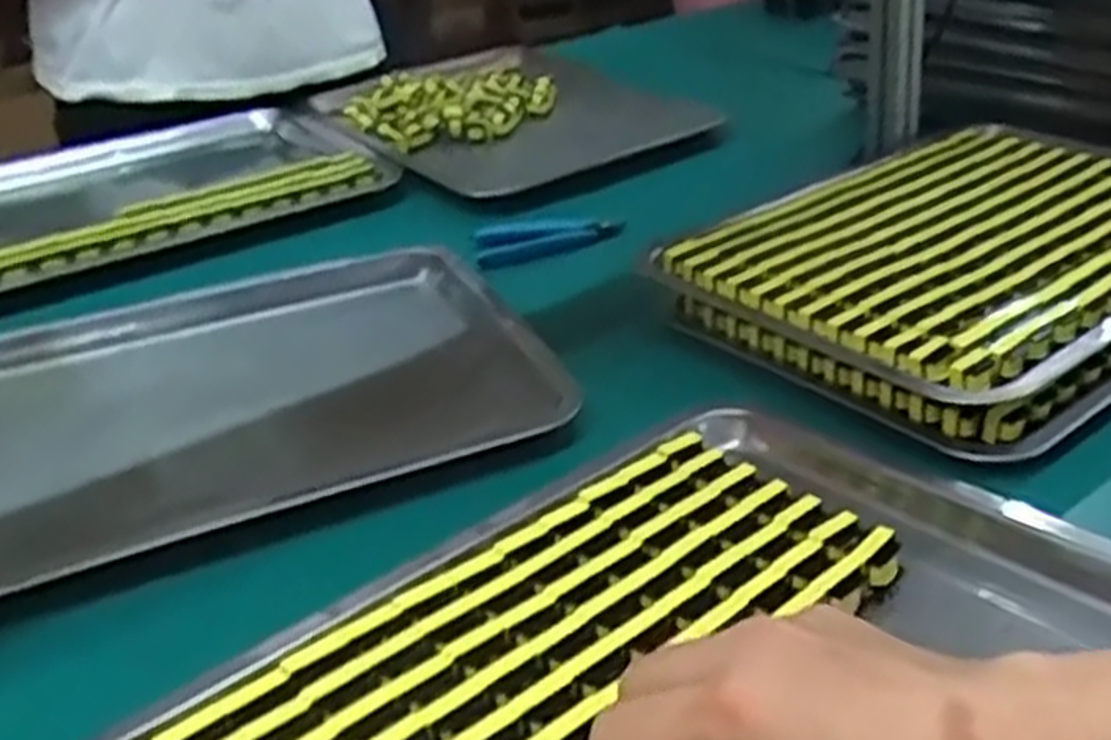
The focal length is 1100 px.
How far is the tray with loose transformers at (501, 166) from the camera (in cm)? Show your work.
Edges: (309, 100), (722, 121)
Physical span: about 41.4 cm
Apparent span = sqrt((722 - 309)^2 + (121 - 100)^2) = 414 px
Distance = focal length * physical span / apparent span = 1100 * 41.4 / 414 = 110.0 cm
